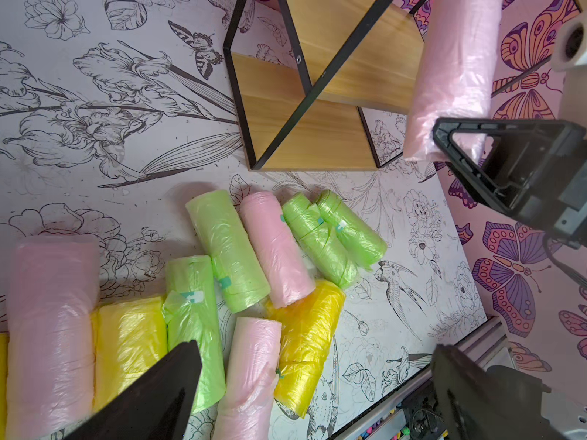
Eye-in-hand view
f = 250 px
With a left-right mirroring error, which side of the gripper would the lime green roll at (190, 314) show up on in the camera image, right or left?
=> right
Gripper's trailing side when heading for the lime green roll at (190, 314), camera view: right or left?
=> right
